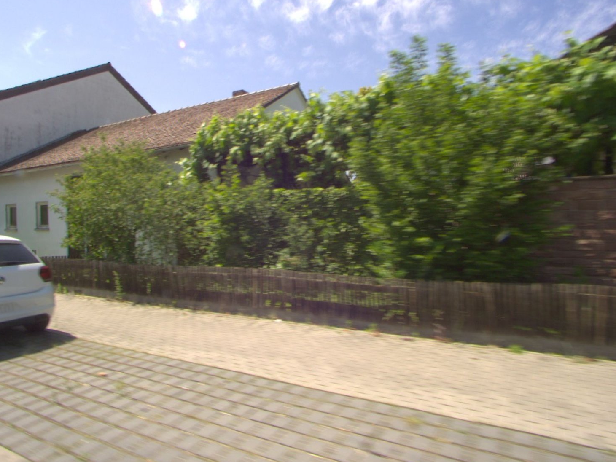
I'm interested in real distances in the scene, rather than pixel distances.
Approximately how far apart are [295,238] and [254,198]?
1.40m

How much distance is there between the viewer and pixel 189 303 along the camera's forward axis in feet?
24.7

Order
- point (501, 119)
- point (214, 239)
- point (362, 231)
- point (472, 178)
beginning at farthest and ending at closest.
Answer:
point (214, 239) > point (362, 231) > point (501, 119) > point (472, 178)

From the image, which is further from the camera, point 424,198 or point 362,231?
point 362,231

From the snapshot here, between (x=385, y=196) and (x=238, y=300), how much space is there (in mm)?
2948

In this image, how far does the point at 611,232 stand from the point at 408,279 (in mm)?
2899

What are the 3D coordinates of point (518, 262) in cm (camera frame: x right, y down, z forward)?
(274, 40, 564)

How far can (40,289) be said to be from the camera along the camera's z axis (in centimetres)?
546

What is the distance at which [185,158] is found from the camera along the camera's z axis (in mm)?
10044

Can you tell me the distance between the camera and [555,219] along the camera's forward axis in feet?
21.4

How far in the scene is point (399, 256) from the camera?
614cm

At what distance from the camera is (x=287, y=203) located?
803cm

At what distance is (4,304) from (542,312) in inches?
257

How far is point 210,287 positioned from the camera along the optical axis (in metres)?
7.27

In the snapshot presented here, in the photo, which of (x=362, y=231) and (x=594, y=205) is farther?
(x=362, y=231)

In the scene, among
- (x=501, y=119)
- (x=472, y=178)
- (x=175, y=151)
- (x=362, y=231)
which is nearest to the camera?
(x=472, y=178)

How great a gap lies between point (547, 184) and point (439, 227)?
1.49m

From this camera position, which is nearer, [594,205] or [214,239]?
[594,205]

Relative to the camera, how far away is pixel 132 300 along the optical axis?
810 centimetres

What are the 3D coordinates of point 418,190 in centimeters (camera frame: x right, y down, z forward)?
(152, -54, 588)

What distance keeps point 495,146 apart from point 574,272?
7.30ft

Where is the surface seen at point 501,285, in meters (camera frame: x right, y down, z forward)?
(2.61, 0.71, 5.83)

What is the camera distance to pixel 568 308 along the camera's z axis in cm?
486
